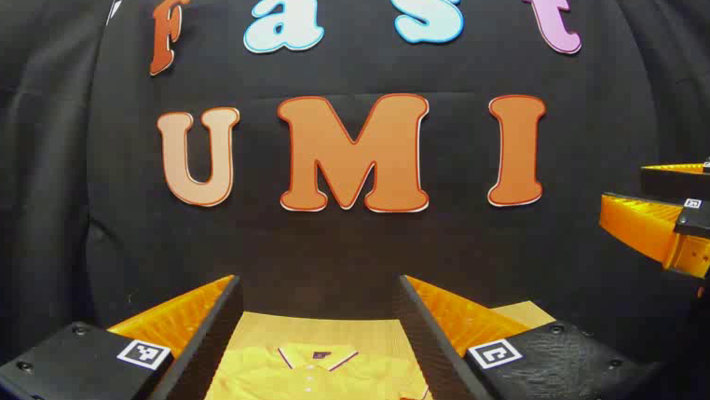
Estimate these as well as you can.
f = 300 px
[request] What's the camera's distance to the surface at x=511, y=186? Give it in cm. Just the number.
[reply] 68.0
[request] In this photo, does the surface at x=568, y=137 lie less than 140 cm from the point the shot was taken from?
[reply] Yes.
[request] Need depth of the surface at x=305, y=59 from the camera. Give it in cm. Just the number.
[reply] 69.2
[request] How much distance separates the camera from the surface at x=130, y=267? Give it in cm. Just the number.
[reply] 80.7
